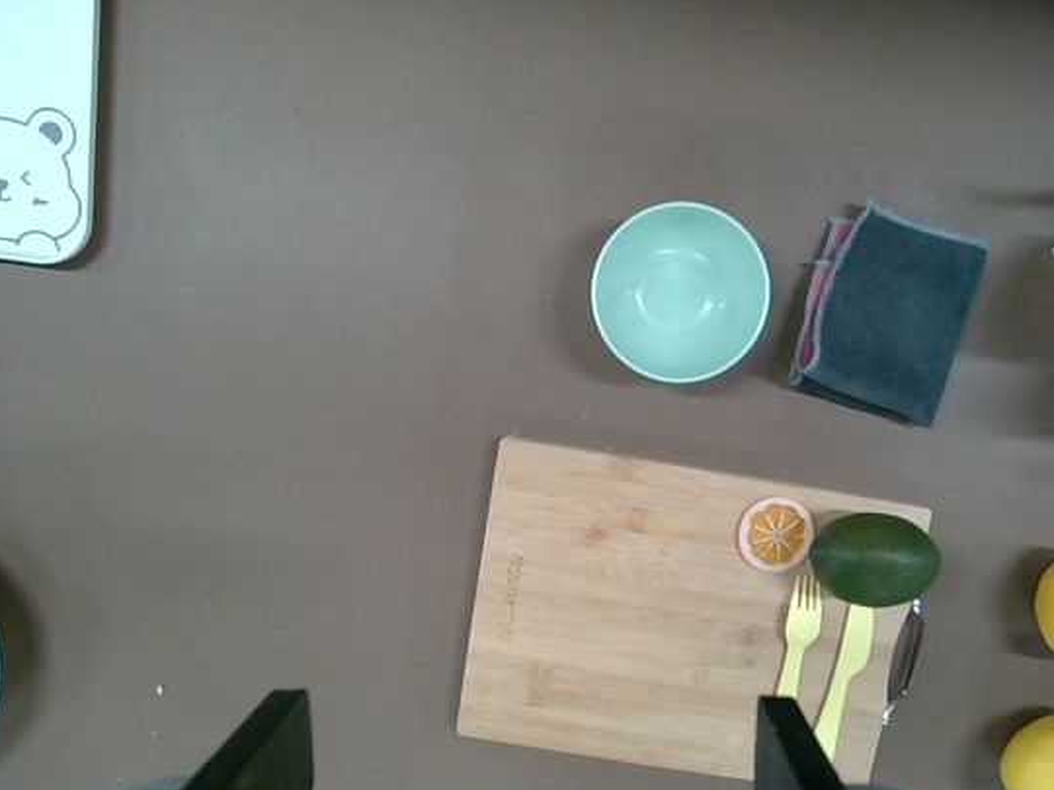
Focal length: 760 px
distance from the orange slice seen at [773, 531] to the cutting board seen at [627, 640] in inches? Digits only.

5.5

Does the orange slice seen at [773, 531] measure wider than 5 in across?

no

